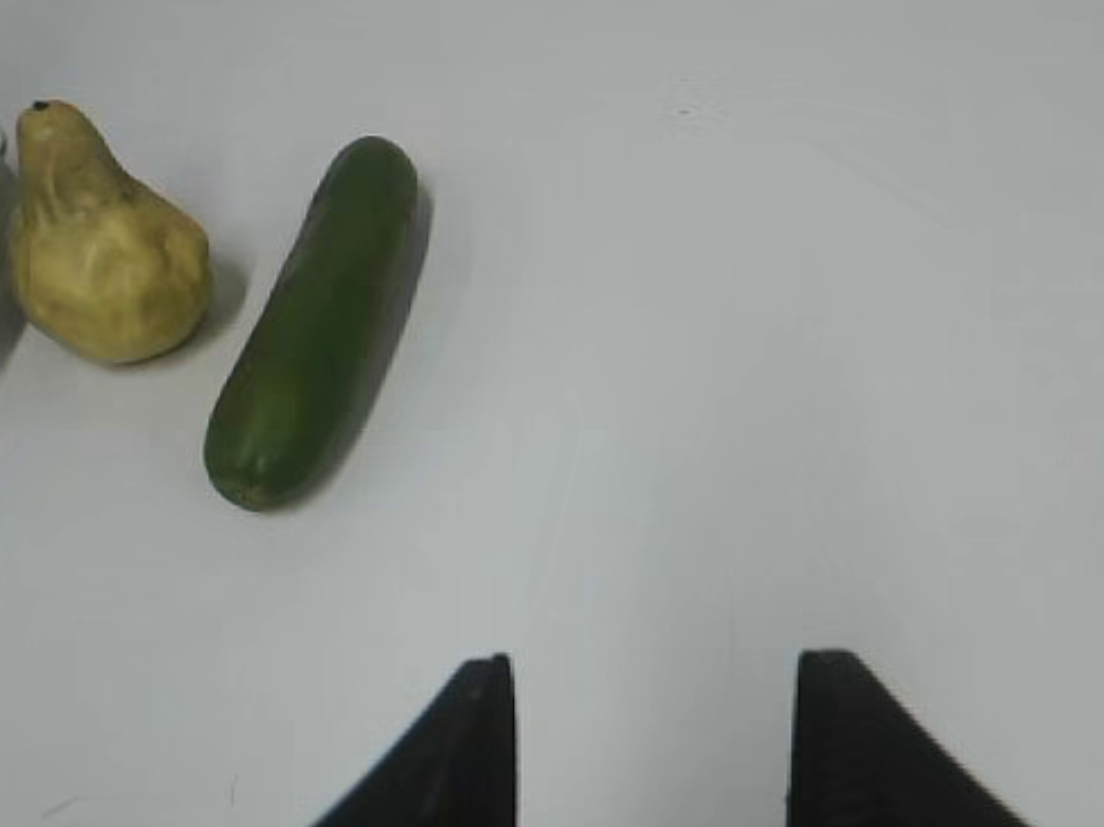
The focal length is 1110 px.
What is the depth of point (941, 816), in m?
0.086
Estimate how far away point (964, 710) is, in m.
0.353
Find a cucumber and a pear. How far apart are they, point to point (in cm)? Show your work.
Cucumber: pixel (311, 320), depth ~ 39.5 cm
Pear: pixel (103, 243), depth ~ 39.0 cm
Gap in the image plane ~ 7.5 cm
Depth gap = 39.5 - 39.0 = 0.5 cm
Total distance = sqrt(gap in the image plane**2 + depth gap**2) = sqrt(7.5**2 + 0.5**2) = 7.5 cm
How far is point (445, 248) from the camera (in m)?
0.473
